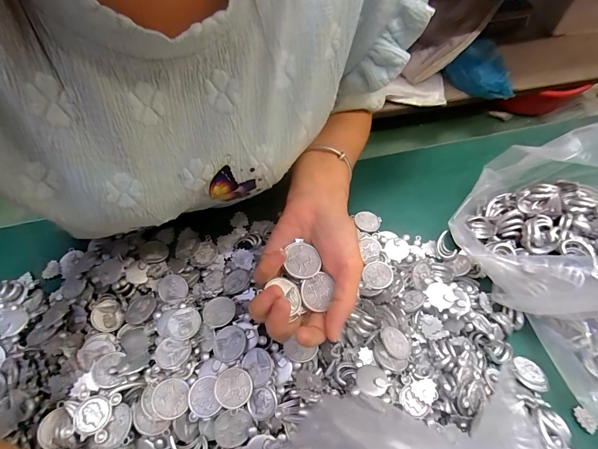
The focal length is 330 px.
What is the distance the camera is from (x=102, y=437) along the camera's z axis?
0.236 m

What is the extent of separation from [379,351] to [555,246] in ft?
0.638

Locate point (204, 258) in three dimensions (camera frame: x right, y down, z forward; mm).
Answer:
(-99, 36, 341)

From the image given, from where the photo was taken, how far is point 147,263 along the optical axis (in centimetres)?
34.5

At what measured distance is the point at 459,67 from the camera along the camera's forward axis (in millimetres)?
1160

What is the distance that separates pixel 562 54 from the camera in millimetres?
1250

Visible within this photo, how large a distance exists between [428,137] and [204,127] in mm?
1481

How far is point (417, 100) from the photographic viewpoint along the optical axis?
110.7 cm

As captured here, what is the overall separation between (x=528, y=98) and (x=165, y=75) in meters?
1.541

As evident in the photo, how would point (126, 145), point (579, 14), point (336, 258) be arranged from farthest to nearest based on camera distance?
point (579, 14) → point (336, 258) → point (126, 145)

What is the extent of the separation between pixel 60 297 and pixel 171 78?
0.893 feet

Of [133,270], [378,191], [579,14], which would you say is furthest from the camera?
[579,14]

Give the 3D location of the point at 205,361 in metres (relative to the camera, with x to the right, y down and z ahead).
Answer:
(-0.080, 0.116, 0.278)

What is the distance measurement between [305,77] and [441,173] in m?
0.255

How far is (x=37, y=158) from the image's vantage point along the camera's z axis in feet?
0.623

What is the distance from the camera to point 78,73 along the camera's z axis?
166 millimetres

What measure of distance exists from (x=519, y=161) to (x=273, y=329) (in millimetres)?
307

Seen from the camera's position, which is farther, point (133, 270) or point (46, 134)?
point (133, 270)

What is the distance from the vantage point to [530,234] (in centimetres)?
31.7

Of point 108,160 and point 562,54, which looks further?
point 562,54

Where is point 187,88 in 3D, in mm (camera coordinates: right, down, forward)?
(-69, -85, 204)

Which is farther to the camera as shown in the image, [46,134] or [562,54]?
[562,54]

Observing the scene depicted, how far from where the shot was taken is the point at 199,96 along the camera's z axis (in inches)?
8.25
